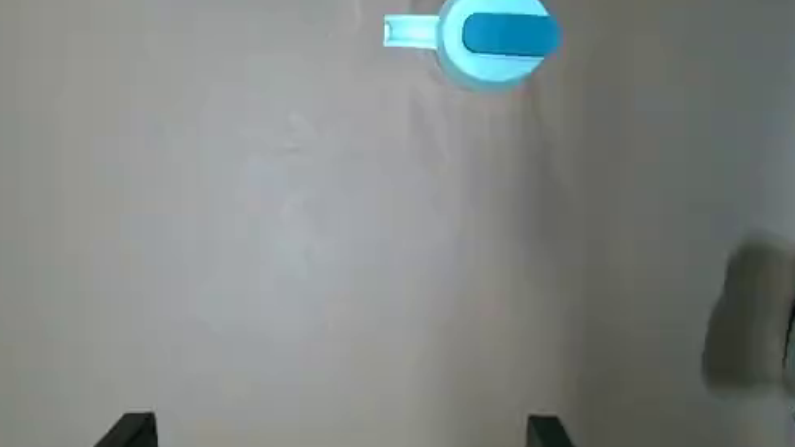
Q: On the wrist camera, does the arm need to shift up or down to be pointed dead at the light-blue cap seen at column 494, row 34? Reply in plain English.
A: Up.
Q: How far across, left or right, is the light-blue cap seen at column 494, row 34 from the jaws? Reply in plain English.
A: Probably 6.8 centimeters to the right.
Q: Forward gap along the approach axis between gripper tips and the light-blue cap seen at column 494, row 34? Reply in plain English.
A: 20.4 centimeters ahead.
